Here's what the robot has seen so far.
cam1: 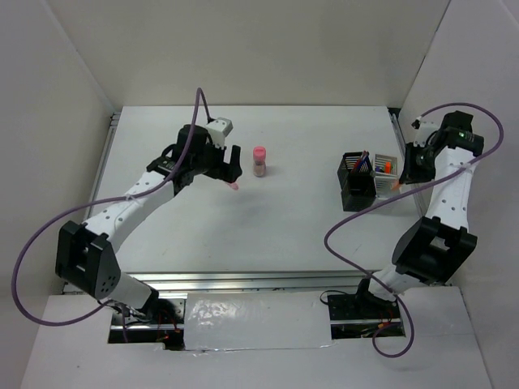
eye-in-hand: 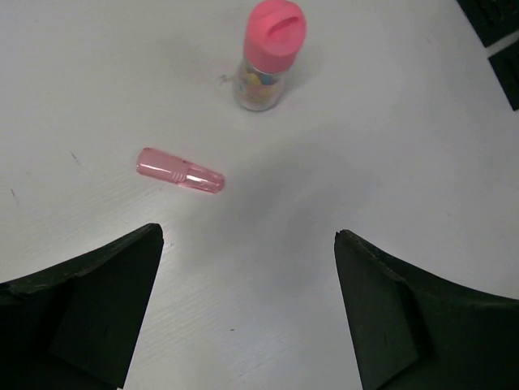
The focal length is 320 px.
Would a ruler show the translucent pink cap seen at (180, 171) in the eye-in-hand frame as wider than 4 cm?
No
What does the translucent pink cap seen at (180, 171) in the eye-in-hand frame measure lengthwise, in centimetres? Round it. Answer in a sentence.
The physical length of the translucent pink cap seen at (180, 171) in the eye-in-hand frame comes to roughly 9 cm.
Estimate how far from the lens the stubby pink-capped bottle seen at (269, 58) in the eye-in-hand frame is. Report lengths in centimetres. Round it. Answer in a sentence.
The camera's distance to the stubby pink-capped bottle seen at (269, 58) in the eye-in-hand frame comes out to 22 cm.
